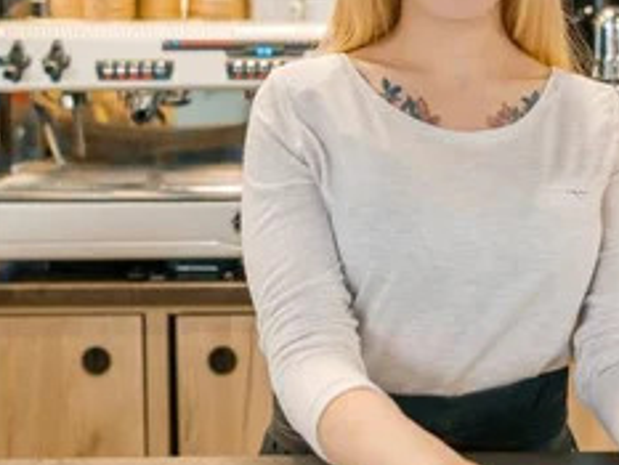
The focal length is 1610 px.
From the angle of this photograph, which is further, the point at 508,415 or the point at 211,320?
the point at 211,320

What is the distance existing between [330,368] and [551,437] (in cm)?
31

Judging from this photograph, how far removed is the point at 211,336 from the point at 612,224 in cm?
120

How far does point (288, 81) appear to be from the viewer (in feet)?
5.21

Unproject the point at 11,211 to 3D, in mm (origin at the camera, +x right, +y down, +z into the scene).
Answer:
(-485, -36, 2694)

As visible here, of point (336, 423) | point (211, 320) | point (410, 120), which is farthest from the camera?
point (211, 320)

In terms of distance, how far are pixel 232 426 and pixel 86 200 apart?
44 cm

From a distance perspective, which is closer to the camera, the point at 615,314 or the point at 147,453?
the point at 615,314

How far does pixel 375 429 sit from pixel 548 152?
1.40 ft

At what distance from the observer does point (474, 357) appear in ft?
5.00

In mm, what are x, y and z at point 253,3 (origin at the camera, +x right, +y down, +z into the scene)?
(-97, -399, 2817)

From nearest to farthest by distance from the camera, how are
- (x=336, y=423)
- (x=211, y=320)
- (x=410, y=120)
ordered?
(x=336, y=423) → (x=410, y=120) → (x=211, y=320)

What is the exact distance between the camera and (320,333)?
1.44 m

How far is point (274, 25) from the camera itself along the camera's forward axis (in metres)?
2.69

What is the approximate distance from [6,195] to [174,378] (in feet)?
1.34

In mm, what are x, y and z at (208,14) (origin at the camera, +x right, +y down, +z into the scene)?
(-177, -383, 2847)

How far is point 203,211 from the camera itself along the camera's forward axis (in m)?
2.68

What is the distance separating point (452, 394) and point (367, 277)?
0.46 ft

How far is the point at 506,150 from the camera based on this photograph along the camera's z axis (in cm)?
157

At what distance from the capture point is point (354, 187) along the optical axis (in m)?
1.53

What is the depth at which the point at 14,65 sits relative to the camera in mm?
2683

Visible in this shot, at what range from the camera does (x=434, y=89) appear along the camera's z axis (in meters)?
1.60

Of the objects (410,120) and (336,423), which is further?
(410,120)
